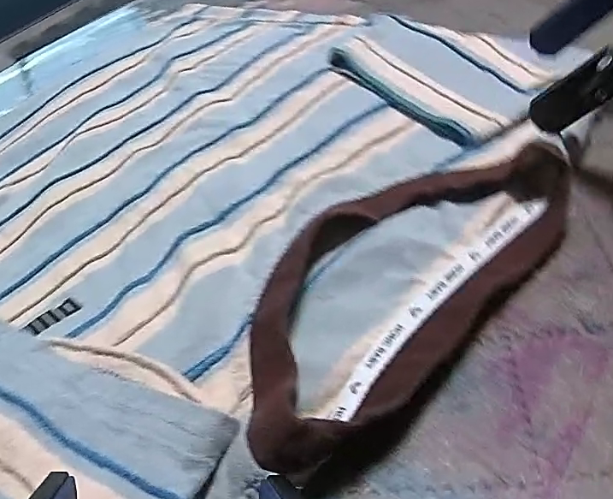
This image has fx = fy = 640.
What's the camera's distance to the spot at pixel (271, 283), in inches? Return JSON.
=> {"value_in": 9.2}
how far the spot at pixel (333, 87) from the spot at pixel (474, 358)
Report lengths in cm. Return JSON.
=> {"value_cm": 21.5}
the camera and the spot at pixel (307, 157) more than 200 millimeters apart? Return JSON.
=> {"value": true}
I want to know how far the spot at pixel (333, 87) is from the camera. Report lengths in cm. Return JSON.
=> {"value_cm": 37.3}
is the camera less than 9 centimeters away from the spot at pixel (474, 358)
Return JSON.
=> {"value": false}
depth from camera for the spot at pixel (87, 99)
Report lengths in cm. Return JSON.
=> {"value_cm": 46.1}
